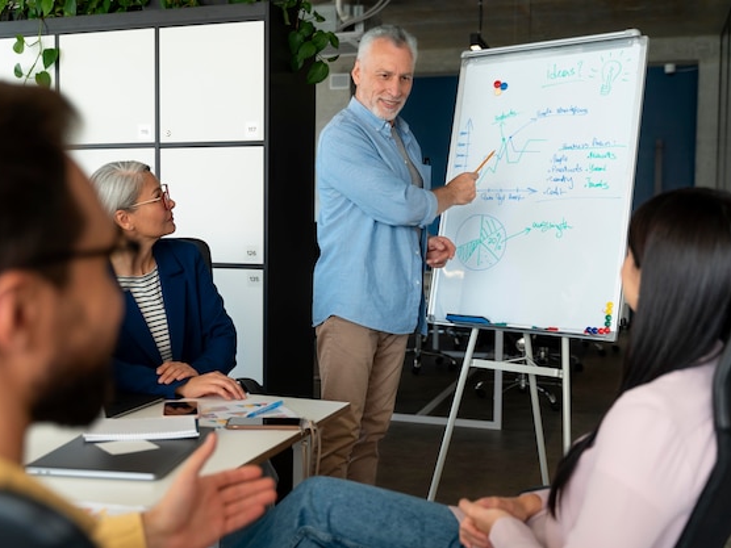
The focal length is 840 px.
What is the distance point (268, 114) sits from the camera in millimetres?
3836

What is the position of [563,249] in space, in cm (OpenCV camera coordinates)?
(68, -9, 289)

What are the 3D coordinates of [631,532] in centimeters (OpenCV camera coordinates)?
(37, 36, 117)

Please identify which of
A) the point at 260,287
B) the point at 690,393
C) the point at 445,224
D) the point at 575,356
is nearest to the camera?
the point at 690,393

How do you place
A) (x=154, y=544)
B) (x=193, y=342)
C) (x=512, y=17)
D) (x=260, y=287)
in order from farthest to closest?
(x=512, y=17), (x=260, y=287), (x=193, y=342), (x=154, y=544)

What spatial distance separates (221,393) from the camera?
2168mm

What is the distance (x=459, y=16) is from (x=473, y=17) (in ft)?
0.59

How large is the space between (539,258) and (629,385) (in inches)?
64.3

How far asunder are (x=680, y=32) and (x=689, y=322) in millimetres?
9800

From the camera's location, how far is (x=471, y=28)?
9879mm

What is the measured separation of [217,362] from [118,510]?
47.3 inches

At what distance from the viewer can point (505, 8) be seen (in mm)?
9002

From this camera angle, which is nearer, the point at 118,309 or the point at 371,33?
the point at 118,309

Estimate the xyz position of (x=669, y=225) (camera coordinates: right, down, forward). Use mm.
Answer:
(453, -72, 1251)

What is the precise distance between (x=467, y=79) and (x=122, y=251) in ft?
8.91

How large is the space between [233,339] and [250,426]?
0.82 metres

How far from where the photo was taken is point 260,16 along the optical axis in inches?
150

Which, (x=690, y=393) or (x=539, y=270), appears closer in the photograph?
(x=690, y=393)

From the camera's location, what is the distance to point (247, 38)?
151 inches

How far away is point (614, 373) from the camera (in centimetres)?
679

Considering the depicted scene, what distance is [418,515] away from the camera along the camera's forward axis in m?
1.56

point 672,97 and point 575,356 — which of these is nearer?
point 575,356

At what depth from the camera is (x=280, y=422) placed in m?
1.91
